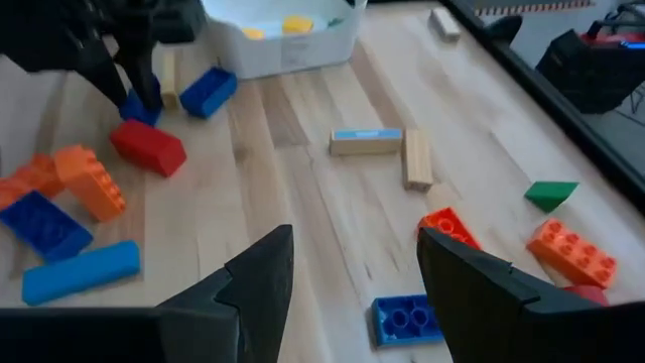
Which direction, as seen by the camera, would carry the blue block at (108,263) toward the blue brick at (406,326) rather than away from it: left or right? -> right
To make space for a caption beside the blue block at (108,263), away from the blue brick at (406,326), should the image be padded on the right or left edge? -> left
